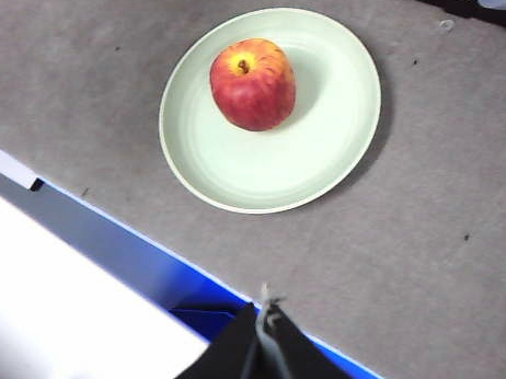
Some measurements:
Query: Based on real dimensions, which is larger, the apple or the green plate @ (243, 171)?
Result: The green plate.
Query: Hey, in this wrist-cam shot, is the green plate @ (243, 171) down or up from the apple?
Result: Down.
